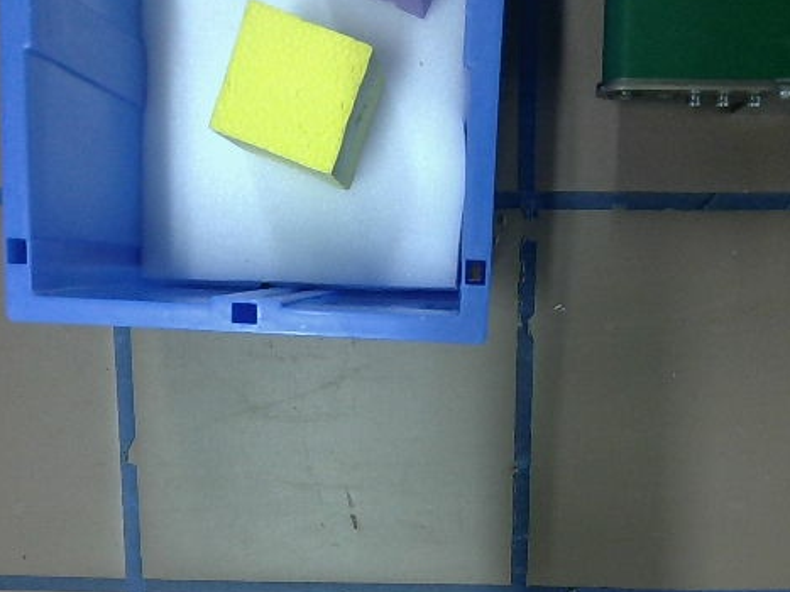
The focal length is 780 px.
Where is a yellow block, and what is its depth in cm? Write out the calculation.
Position in the image: (293, 110)
Edges: (274, 158), (321, 26)
Size in the image = √((321 − 274)² + (158 − 26)²) = 140 px
True size ≈ 6.2 cm
Depth = focal length × true size ÷ size in the image = 780 × 6.2 ÷ 140 = 34.5 cm
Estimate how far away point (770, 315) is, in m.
0.462
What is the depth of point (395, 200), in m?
0.425
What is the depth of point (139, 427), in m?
0.484
